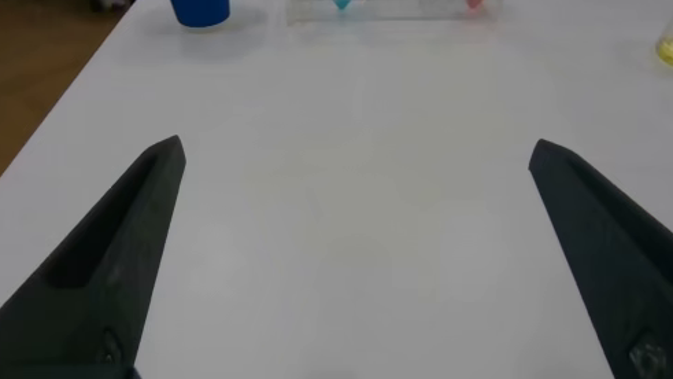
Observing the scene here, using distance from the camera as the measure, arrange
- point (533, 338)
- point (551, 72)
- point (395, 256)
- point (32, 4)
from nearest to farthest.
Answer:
point (533, 338) < point (395, 256) < point (551, 72) < point (32, 4)

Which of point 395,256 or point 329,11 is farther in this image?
point 329,11

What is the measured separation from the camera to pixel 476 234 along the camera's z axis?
28.6 centimetres

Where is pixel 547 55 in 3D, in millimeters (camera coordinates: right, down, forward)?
(211, -134, 441)

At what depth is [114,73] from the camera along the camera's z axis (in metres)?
0.42

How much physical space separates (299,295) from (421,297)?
0.227 ft

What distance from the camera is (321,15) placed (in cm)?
49.9

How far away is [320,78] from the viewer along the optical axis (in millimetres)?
410

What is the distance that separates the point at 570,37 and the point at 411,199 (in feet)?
1.00

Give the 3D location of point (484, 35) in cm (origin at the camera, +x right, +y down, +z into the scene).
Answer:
(15.9, -16.6, 47.2)

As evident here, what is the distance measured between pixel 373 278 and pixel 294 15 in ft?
1.12

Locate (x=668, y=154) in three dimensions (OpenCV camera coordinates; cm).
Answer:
(25.1, -2.7, 33.9)

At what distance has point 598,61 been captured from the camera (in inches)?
17.11

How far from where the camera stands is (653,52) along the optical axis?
445 millimetres

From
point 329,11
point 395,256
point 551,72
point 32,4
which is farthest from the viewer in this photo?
point 32,4

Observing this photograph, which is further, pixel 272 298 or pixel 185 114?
pixel 185 114

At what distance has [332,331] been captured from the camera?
0.788ft

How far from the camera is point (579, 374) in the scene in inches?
8.91

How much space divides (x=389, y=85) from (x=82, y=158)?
26.4 cm

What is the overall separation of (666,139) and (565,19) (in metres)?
0.21

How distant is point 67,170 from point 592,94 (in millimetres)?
441

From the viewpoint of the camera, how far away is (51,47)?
1.91 metres
